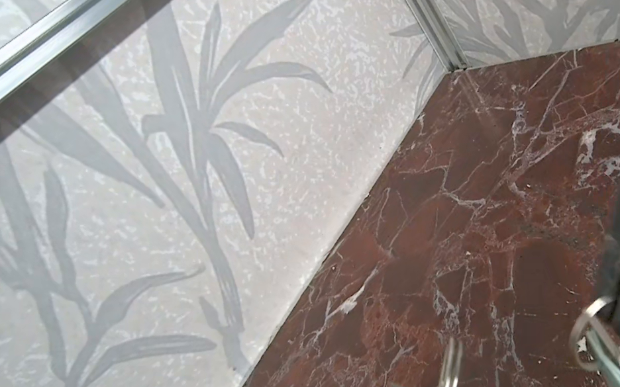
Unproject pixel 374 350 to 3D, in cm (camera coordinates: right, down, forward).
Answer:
(7.3, 15.8, 48.2)

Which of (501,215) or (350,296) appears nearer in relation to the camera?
(501,215)

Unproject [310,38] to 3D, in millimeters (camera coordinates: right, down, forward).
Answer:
(9, -217, 692)

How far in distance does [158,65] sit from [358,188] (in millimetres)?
311

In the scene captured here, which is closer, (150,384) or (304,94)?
(150,384)

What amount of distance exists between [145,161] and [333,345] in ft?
0.97

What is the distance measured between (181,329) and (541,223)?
44.9 centimetres

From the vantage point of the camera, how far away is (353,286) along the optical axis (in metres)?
0.58

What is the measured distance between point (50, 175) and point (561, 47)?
2.319 ft

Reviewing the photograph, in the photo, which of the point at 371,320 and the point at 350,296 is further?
the point at 350,296

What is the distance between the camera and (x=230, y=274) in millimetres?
643

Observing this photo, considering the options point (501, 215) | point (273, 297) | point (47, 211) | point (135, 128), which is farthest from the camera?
point (273, 297)

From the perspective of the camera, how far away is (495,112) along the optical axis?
0.60 metres

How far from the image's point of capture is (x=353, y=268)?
0.60 m

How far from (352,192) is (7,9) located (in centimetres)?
43.5

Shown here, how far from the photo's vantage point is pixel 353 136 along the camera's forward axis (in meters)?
0.73

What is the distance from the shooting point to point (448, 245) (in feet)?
1.64

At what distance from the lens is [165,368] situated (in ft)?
1.99

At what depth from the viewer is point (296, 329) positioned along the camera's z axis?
60.3 centimetres

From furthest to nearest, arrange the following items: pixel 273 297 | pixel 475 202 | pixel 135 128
pixel 273 297 → pixel 135 128 → pixel 475 202

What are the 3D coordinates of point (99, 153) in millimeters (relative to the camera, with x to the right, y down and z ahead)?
(-215, -42, 571)

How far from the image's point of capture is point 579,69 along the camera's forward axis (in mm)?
527

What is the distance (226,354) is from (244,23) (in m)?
0.41
